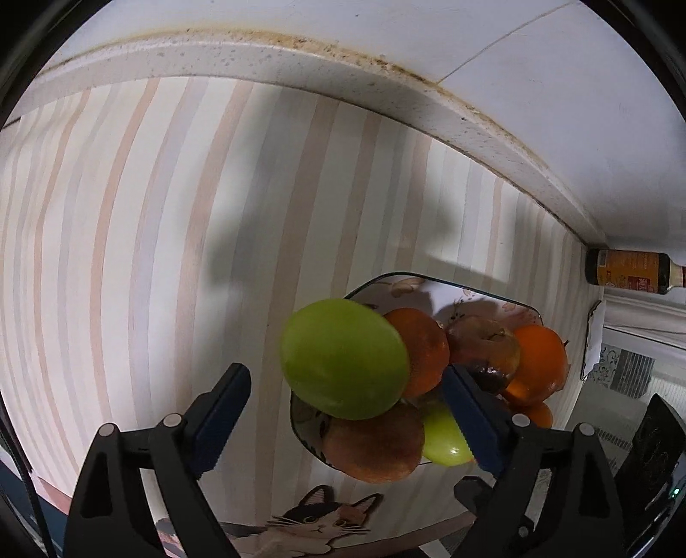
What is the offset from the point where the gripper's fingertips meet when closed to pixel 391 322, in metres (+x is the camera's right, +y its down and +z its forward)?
(0.027, -0.017, 0.015)

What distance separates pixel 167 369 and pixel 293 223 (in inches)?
5.27

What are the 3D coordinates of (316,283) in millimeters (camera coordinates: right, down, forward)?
(-18, -5, 173)

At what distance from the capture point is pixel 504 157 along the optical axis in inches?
7.13

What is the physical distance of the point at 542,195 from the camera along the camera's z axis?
21.8 centimetres

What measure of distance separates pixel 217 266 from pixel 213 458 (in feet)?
0.377

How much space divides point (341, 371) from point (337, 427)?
6.1 centimetres

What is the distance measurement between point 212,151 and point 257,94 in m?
0.053

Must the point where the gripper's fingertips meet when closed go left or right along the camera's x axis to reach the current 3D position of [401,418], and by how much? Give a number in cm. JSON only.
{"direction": "right", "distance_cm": 3.3}

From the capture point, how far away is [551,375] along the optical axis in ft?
0.536

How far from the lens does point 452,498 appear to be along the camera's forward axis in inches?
10.63

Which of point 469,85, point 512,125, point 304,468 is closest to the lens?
point 469,85

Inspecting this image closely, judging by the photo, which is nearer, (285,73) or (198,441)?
(198,441)

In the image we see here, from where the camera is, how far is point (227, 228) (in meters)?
0.150

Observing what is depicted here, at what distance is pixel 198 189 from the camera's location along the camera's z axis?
5.53 inches

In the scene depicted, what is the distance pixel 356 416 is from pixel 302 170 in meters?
0.149

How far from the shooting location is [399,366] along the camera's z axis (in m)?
0.107

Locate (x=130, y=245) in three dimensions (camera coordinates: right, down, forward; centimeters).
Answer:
(-14.2, -3.0, 13.0)

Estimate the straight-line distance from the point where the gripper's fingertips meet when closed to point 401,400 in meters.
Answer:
0.050

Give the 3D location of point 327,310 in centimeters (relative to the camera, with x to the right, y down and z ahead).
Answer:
(-0.7, 0.8, 10.9)

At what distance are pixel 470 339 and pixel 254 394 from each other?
0.499 ft

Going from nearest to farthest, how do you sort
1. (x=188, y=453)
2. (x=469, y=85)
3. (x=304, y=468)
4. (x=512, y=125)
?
1. (x=188, y=453)
2. (x=469, y=85)
3. (x=512, y=125)
4. (x=304, y=468)

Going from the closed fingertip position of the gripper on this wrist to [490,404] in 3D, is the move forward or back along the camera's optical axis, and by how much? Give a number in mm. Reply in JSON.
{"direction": "back", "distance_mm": 51}

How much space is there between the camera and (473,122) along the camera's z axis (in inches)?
5.90

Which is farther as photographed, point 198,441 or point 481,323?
point 481,323

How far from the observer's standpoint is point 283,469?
0.183 m

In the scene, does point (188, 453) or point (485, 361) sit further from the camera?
point (485, 361)
